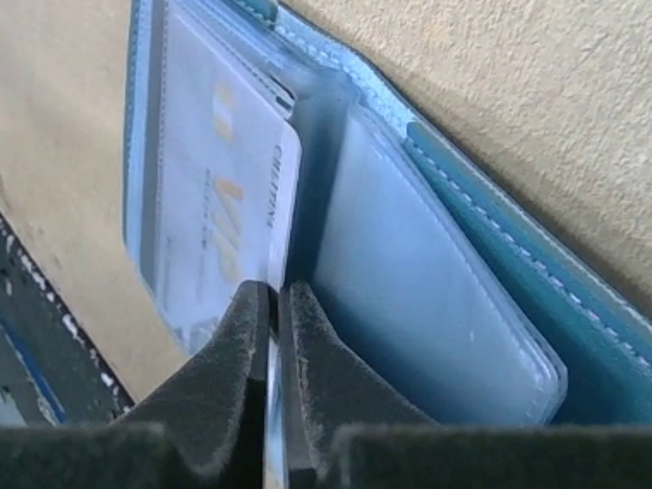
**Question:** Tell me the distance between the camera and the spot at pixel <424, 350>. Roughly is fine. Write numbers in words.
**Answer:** one hundred twenty millimetres

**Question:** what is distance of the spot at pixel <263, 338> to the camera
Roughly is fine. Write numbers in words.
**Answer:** one hundred twelve millimetres

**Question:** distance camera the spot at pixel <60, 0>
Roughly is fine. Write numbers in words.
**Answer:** two hundred thirty-four millimetres

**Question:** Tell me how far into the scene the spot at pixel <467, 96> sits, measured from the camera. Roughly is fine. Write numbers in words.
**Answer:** one hundred fifteen millimetres

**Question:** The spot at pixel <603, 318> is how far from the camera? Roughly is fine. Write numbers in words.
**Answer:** ninety-nine millimetres

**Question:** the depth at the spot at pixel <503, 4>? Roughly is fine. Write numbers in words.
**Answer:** one hundred five millimetres

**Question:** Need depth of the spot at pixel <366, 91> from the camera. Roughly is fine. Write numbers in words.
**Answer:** one hundred twenty-seven millimetres

